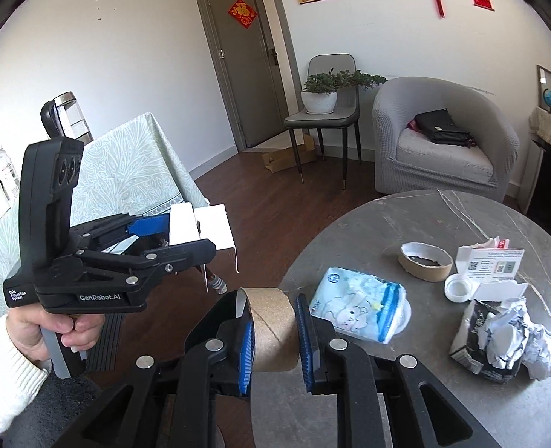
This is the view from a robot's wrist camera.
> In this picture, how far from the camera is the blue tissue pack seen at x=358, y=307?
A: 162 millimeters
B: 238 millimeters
A
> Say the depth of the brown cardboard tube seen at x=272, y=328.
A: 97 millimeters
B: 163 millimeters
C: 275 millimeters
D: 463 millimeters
A
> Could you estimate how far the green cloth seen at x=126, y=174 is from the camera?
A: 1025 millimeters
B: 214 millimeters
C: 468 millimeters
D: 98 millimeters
C
